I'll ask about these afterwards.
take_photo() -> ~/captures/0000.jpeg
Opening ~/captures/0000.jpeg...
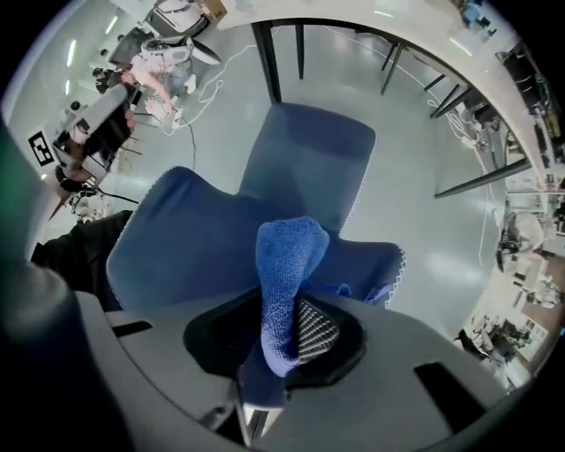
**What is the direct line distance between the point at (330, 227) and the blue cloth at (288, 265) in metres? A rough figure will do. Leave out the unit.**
0.36

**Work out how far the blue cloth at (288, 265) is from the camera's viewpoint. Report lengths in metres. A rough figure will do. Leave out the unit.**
0.09

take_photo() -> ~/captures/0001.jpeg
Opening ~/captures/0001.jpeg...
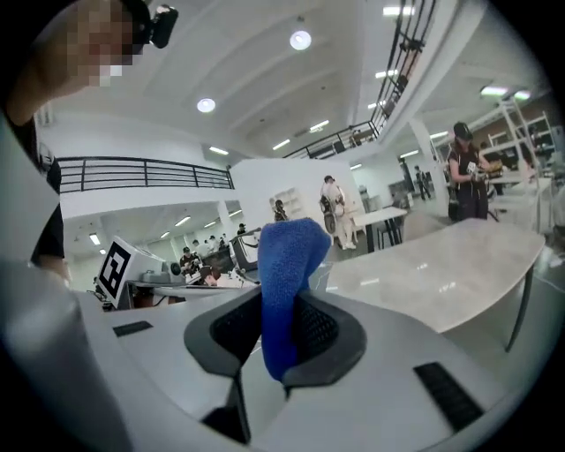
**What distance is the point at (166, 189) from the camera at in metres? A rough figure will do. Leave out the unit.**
2.57

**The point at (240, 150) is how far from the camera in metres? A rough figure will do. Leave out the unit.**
6.27

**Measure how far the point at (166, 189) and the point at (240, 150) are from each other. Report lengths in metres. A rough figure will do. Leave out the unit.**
4.78

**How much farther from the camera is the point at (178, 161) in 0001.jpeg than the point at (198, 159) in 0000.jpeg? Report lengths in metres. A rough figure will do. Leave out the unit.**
2.58

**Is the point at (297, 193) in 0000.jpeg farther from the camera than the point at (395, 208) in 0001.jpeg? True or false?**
false

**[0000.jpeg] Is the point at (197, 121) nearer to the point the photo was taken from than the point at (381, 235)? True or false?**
false

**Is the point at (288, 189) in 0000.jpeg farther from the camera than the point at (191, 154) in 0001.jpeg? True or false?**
false

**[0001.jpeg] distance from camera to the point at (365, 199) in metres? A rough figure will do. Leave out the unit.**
4.92

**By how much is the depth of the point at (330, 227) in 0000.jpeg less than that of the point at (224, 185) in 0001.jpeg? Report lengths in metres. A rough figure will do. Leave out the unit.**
4.37

